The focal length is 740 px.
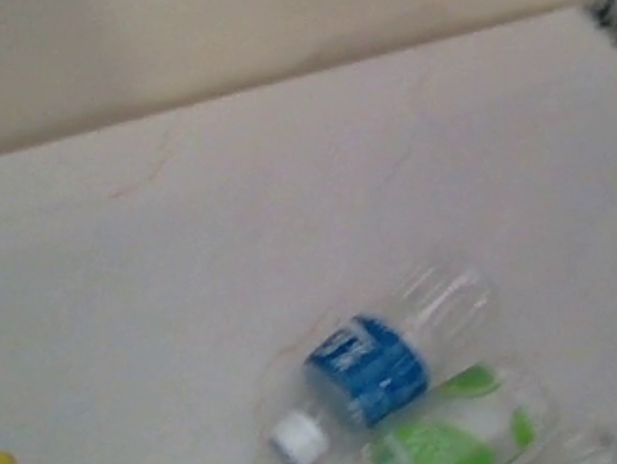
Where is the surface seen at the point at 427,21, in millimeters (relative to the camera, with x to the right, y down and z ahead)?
(109, -193, 668)

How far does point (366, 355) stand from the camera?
0.420 meters

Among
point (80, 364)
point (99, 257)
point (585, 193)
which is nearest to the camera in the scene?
point (80, 364)

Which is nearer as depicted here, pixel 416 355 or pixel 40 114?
pixel 416 355

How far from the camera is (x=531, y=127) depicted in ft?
2.062

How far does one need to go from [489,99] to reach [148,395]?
1.256 ft

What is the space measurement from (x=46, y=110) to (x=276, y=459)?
0.991ft

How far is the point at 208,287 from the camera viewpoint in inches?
19.96

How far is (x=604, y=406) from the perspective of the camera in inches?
18.83

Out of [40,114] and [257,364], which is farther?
[40,114]

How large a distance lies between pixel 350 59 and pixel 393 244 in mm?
205

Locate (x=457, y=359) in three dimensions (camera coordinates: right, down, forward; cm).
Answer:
(9.1, 7.7, 44.6)

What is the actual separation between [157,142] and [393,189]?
0.183 metres

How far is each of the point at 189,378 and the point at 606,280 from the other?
0.309 m

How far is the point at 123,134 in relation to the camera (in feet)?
1.899

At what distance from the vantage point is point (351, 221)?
0.550m

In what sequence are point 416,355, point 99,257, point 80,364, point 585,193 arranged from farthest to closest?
point 585,193 > point 99,257 > point 80,364 > point 416,355

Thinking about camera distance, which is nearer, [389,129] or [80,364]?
[80,364]

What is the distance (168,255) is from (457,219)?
8.43 inches

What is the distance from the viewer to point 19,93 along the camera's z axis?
53.3 cm

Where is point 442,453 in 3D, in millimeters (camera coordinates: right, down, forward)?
(72, 118, 393)

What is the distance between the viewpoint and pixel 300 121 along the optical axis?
1.987 feet

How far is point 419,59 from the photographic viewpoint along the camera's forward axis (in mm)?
666
